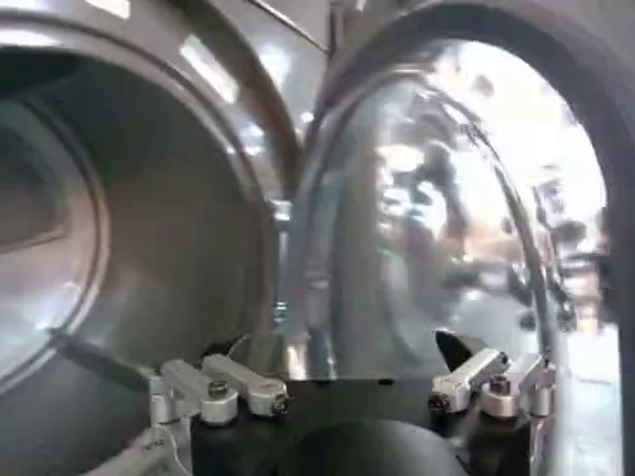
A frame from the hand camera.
Which of these two is further from the camera: the spot at pixel <287, 220>, the spot at pixel <241, 58>? Answer: the spot at pixel <287, 220>
The spot at pixel <42, 34> is less than 0.79 metres from camera, true? Return a boolean. Answer: true
Of the spot at pixel <291, 42> and the spot at pixel <206, 49>, which has the smaller depth? Answer: the spot at pixel <206, 49>
Less than 1.1 metres between the lens and the spot at pixel <269, 49>? Return a boolean. Answer: true
Give me the direct distance from the spot at pixel <241, 58> to the spot at pixel <291, 42>. Answer: about 0.094 metres
